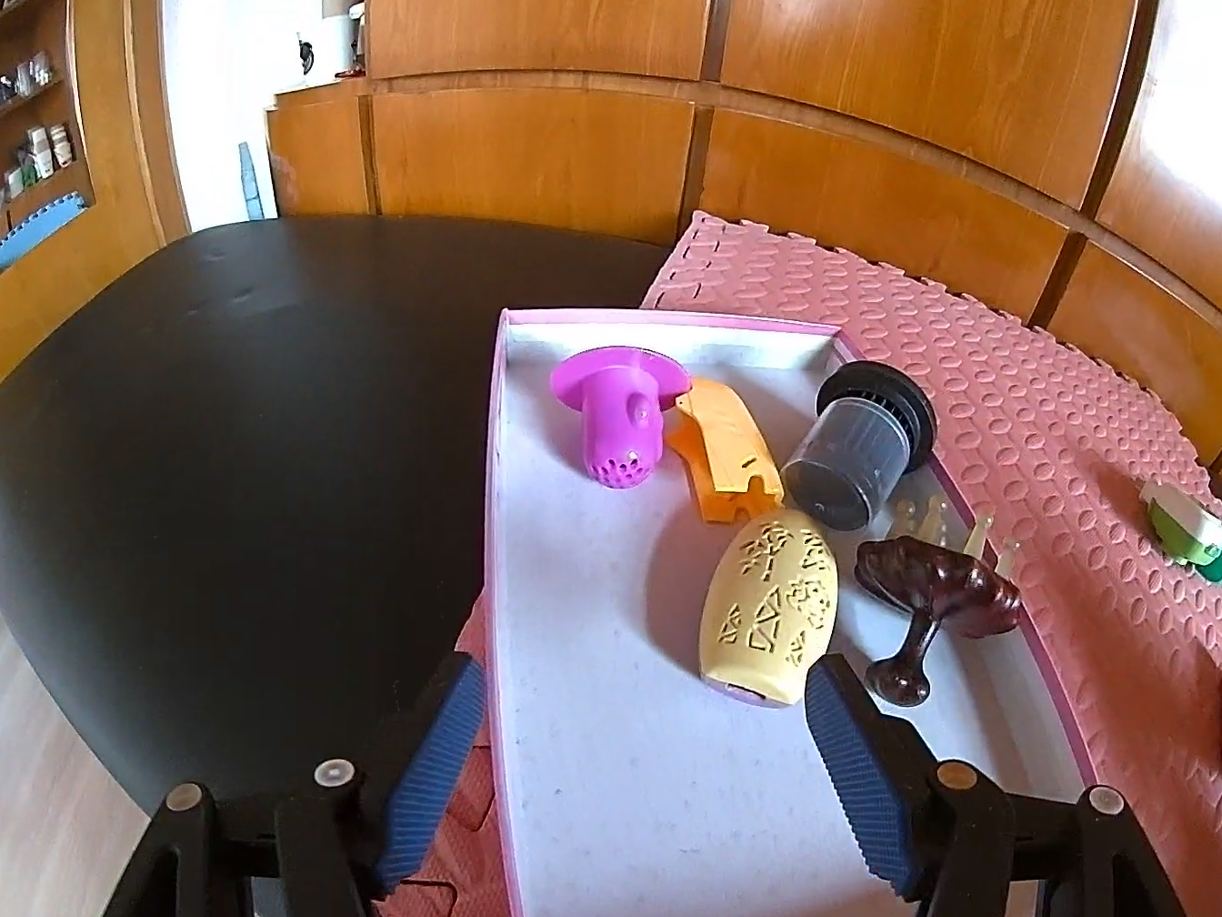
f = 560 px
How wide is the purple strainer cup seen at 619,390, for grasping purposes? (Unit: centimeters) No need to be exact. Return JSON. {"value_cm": 5}
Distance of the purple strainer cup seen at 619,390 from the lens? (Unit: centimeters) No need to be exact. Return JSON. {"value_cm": 21}
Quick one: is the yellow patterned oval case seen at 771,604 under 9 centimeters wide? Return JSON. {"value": true}
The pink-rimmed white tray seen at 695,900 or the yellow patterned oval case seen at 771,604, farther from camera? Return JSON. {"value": "yellow patterned oval case"}
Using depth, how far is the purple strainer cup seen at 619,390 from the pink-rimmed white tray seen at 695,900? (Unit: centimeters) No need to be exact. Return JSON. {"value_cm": 18}
